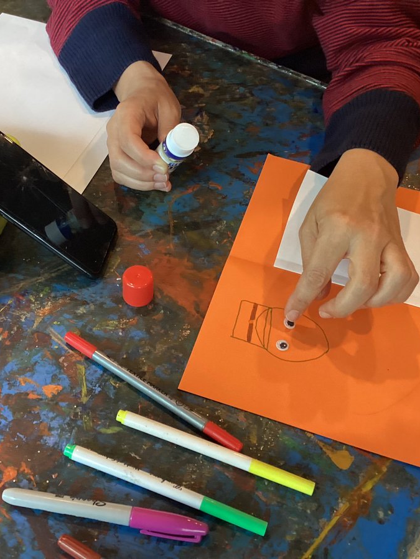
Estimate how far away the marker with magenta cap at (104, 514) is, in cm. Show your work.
Edges: (1, 494), (208, 532)
Actual span ≈ 18.0 cm
Apparent span = √((208 − 1)² + (532 − 494)²) = 210 px
Focal length ≈ 510 px
Distance from the camera = focal length × actual span / apparent span = 510 × 18.0 / 210 = 43.7 cm
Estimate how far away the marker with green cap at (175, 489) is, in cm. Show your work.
Edges: (65, 448), (266, 529)
Actual span ≈ 19.1 cm
Apparent span = √((266 − 65)² + (529 − 448)²) = 217 px
Distance from the camera = focal length × actual span / apparent span = 510 × 19.1 / 217 = 44.9 cm
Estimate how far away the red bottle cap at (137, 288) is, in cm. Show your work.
Edges: (137, 265), (137, 307)
Actual span ≈ 4.6 cm
Apparent span = 307 − 265 = 42 px
Distance from the camera = focal length × actual span / apparent span = 510 × 4.6 / 42 = 55.9 cm
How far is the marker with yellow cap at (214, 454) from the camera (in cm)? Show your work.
Edges: (116, 413), (315, 489)
Actual span ≈ 19.7 cm
Apparent span = √((315 − 116)² + (489 − 413)²) = 213 px
Distance from the camera = focal length × actual span / apparent span = 510 × 19.7 / 213 = 47.2 cm
